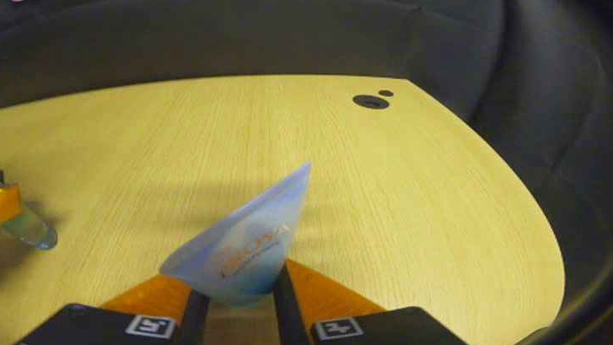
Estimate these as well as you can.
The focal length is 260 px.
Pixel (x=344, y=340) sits 0.065 m from the camera.
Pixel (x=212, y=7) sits 0.306 m from the camera.
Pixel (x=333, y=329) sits 0.072 m from the camera.
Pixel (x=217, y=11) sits 0.317 m from the camera.
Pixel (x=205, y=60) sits 0.401 m from the camera.
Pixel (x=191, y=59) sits 0.392 m from the camera.
